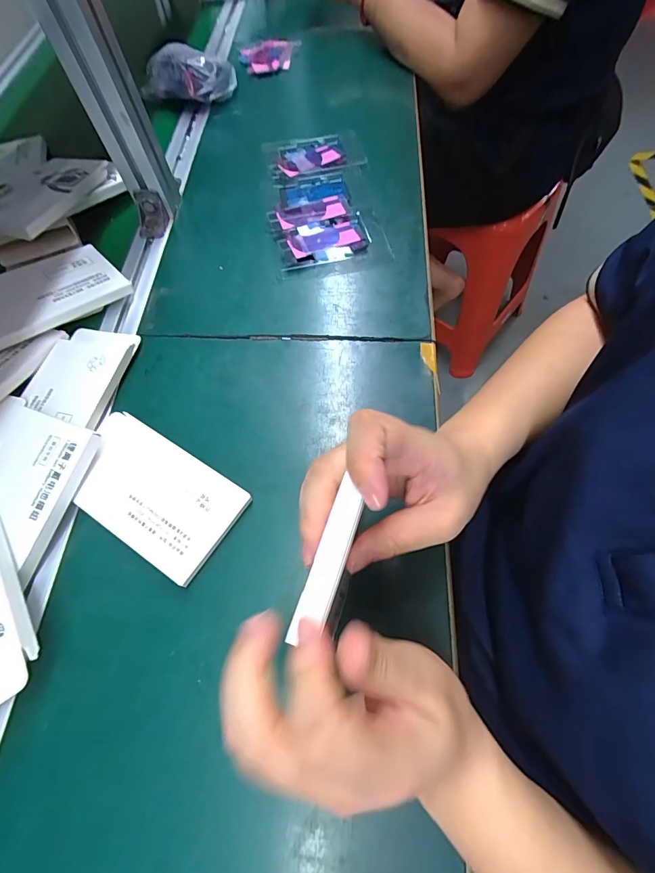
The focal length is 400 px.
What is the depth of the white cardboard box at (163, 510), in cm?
32.5
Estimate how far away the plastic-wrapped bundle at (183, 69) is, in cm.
57.9
